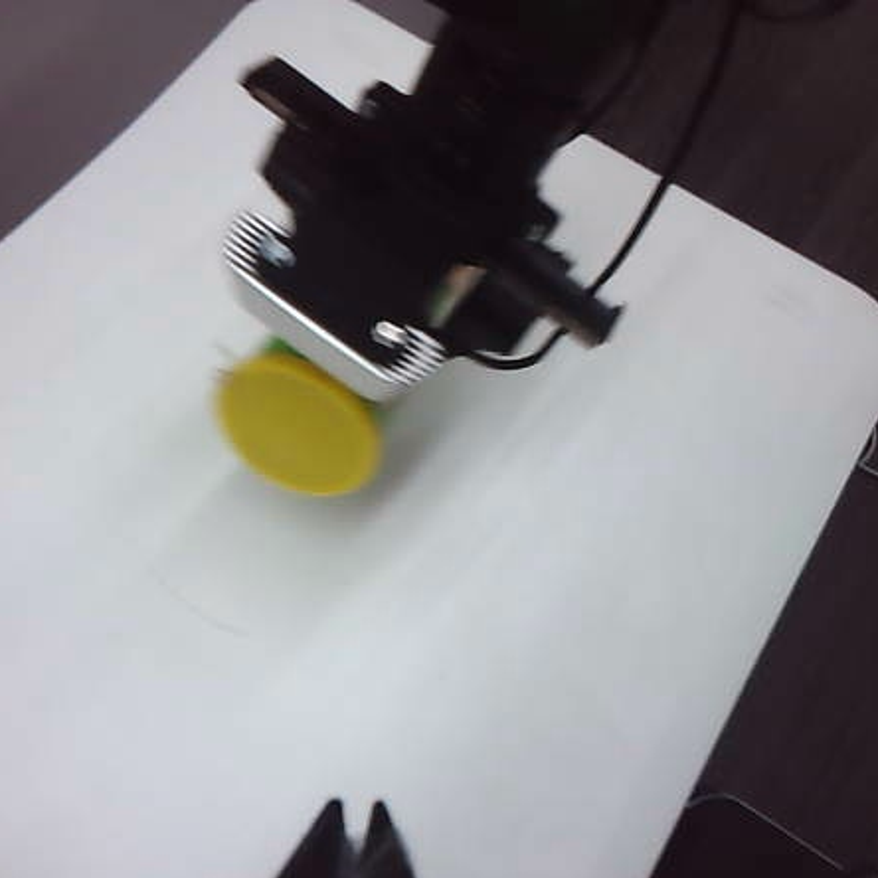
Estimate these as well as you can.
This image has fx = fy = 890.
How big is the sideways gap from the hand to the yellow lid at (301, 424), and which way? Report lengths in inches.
1.8 inches to the left

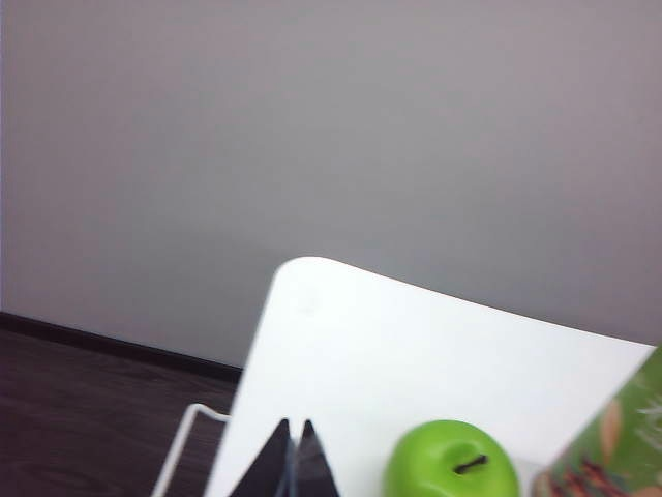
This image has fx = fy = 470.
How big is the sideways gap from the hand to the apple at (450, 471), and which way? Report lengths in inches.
2.8 inches to the right

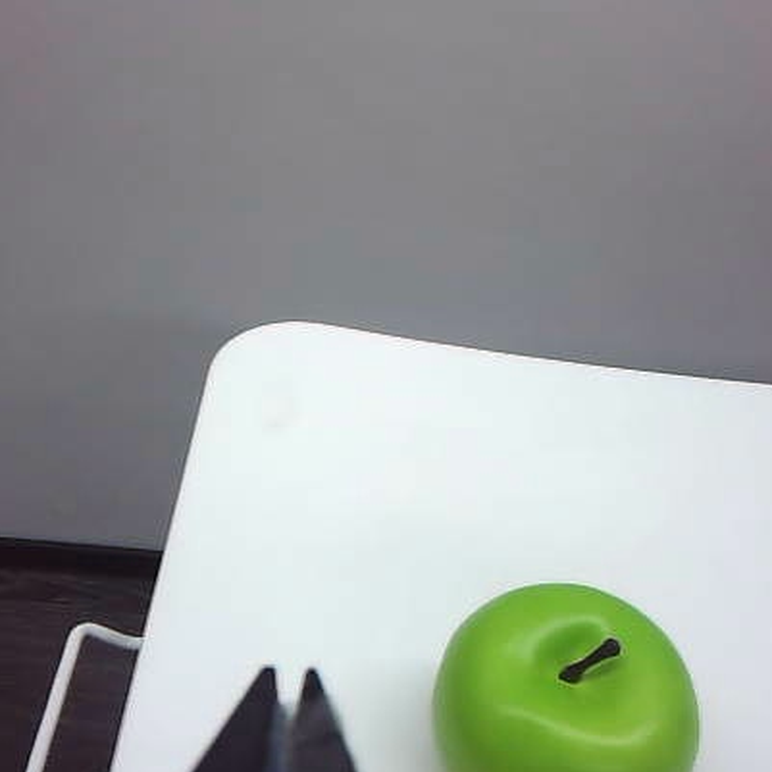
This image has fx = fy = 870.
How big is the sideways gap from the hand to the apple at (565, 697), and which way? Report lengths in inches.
2.5 inches to the right

